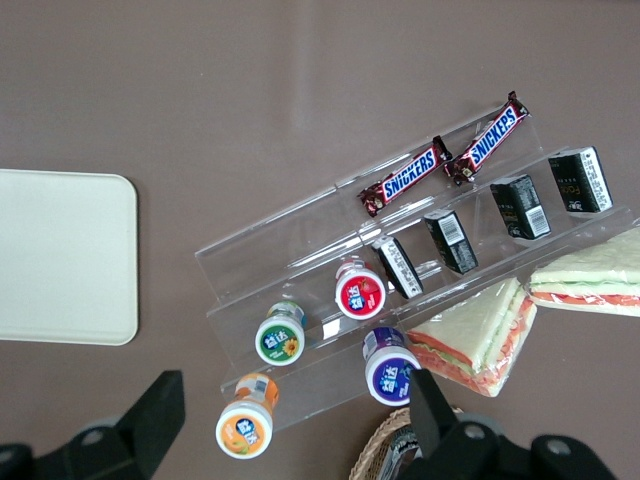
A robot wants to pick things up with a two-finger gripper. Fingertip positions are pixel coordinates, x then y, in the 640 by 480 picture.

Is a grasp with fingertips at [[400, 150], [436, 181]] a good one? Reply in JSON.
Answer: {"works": true}

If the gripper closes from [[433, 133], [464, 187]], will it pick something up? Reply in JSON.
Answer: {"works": true}

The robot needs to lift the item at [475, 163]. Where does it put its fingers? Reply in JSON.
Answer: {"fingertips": [[429, 134], [456, 191]]}

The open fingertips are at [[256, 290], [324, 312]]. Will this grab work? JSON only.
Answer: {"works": false, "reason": "slips"}

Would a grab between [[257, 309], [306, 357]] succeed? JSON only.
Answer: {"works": true}

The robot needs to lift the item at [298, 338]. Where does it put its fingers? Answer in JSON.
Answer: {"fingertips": [[253, 322], [313, 343]]}

